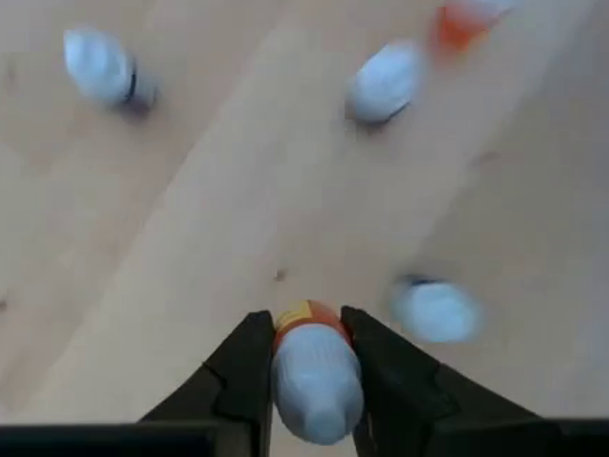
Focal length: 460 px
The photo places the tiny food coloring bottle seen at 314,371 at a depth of 76 millimeters.
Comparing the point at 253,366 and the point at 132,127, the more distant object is the point at 132,127.
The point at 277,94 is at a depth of 177 millimeters.
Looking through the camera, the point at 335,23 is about 177 millimeters away.
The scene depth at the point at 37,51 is 178 millimeters.
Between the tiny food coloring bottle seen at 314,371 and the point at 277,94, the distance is 127 millimeters.
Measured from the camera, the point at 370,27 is 177 millimeters away.
